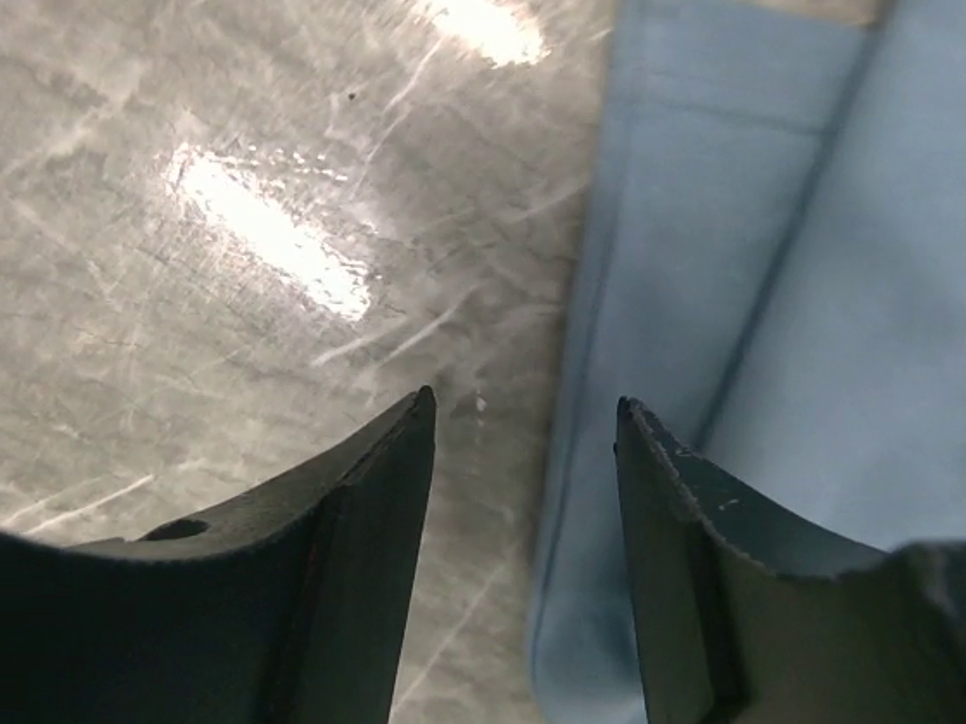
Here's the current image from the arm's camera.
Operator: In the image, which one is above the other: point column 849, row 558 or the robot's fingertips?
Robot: The robot's fingertips appear above point column 849, row 558 in the image.
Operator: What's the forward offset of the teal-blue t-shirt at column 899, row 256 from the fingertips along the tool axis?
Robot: 3.3 centimeters from the fingertips.
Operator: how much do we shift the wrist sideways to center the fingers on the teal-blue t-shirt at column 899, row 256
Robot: 8.7 centimeters to the right.
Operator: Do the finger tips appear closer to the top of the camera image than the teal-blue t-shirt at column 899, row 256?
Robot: No.
